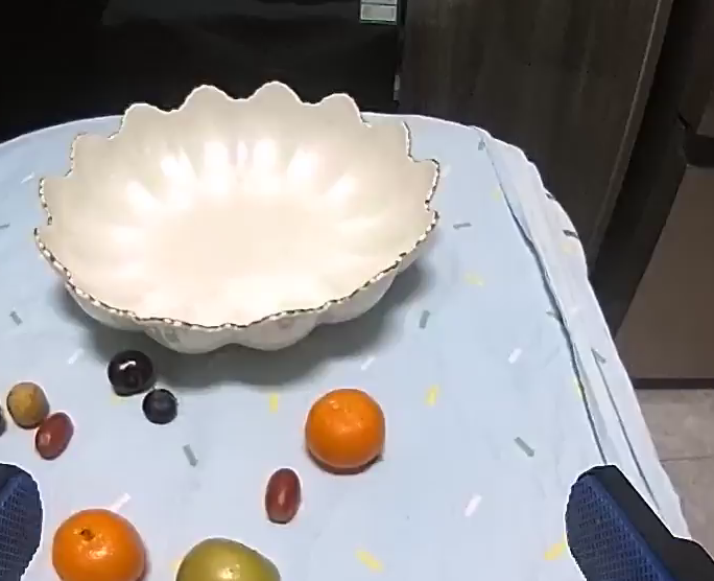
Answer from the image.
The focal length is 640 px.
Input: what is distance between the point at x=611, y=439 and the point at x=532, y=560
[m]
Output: Best guess: 0.096m.
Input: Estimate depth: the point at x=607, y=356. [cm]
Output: Roughly 40.8cm.
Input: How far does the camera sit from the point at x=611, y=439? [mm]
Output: Looks like 360mm.
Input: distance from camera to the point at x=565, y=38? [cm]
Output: Somewhere near 71.0cm.
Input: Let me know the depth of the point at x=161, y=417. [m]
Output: 0.360m from the camera.
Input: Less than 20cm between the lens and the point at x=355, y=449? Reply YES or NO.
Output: NO.
